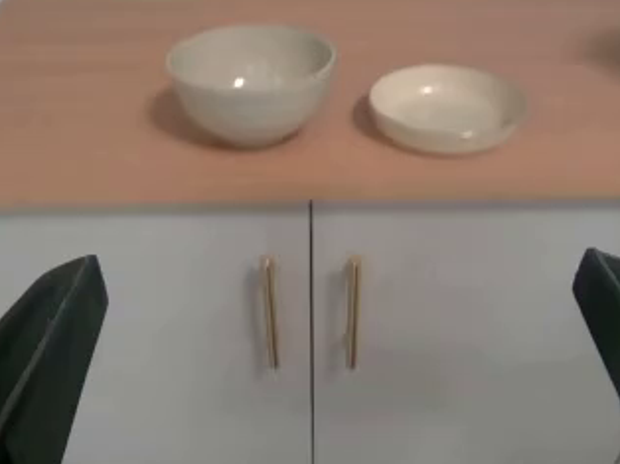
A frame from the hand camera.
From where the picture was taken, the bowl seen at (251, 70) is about 60 centimetres away.
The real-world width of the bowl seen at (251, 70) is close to 12 centimetres.
